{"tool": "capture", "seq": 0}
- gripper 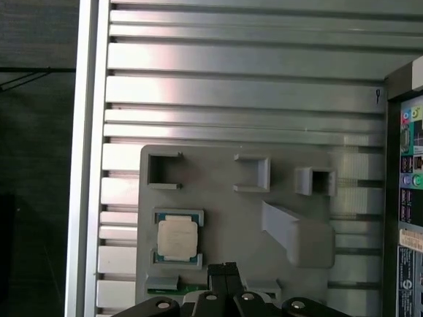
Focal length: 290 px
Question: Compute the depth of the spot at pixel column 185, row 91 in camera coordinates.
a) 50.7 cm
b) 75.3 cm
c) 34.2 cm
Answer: c

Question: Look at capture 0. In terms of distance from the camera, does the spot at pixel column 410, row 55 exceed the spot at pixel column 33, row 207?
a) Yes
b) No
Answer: b

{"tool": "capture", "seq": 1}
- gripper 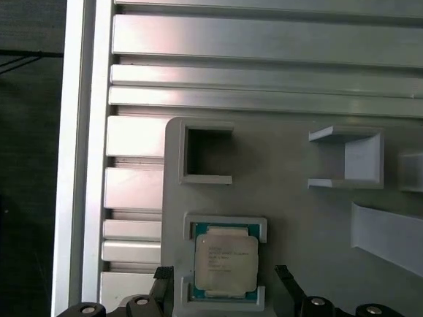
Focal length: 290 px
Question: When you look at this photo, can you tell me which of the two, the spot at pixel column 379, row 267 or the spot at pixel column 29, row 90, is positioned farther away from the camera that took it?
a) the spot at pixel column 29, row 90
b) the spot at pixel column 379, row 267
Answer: a

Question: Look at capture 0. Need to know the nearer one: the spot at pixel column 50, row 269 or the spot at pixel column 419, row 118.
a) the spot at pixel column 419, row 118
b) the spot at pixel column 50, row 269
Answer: a

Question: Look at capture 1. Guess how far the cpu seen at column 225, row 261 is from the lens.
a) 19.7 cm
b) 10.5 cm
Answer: a

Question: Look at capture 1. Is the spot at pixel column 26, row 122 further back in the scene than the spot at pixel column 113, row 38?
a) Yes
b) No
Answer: a

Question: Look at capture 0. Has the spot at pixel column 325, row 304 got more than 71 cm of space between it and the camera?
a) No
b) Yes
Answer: a

